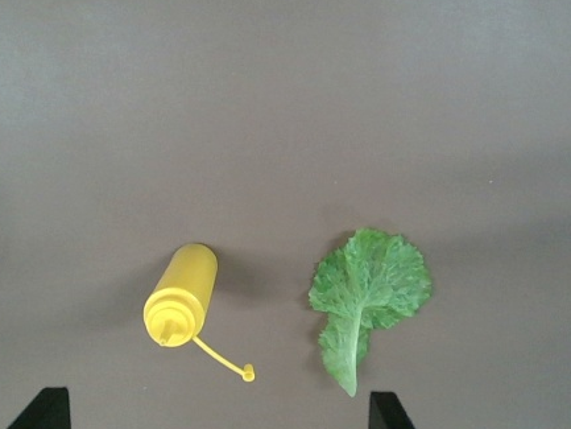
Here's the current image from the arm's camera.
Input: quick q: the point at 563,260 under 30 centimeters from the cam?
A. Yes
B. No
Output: B
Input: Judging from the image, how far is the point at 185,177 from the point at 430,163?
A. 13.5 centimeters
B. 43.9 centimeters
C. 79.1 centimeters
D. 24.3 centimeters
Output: D
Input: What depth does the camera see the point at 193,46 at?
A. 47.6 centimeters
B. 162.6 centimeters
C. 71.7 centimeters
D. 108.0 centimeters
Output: A
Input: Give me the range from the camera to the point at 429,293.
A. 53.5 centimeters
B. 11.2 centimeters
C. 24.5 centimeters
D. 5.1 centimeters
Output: A
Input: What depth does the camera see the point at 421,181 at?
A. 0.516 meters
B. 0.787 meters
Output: A
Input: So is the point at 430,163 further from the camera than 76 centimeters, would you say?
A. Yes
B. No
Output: B
